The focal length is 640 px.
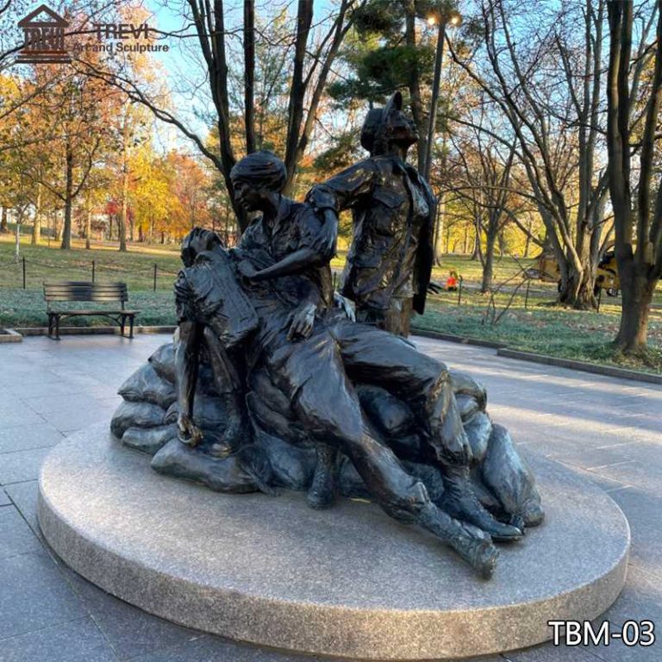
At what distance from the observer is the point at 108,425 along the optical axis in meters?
4.69

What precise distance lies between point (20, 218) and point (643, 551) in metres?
30.3

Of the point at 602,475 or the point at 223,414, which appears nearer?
the point at 223,414

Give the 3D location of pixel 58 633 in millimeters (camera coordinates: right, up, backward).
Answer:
(-1086, -1203, -2553)

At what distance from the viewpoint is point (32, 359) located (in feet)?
28.3

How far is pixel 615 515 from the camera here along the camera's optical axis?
11.5 feet

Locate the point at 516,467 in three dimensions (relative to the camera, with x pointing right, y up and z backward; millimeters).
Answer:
(1003, -738, -3463)

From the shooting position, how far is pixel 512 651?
2592 millimetres

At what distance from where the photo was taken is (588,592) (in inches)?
109

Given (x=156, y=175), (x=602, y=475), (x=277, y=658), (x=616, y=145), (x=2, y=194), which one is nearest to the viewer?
(x=277, y=658)

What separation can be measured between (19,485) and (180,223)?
49.5 m

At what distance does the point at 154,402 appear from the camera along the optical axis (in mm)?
4297

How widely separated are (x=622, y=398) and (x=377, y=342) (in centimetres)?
584

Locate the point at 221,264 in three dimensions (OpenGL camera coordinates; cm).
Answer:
(-64, 39, -377)

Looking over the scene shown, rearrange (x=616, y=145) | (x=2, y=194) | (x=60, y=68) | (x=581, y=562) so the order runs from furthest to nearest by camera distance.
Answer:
(x=2, y=194)
(x=60, y=68)
(x=616, y=145)
(x=581, y=562)

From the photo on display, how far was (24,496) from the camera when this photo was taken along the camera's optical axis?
3910 millimetres

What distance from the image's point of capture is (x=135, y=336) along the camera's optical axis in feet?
37.7

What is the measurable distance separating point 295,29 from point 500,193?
16.7 meters

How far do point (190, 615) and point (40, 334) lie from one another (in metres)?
9.48

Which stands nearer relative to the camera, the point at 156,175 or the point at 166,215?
the point at 156,175

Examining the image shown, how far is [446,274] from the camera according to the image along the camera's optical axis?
34625mm

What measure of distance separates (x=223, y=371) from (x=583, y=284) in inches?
745

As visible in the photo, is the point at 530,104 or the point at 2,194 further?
the point at 2,194
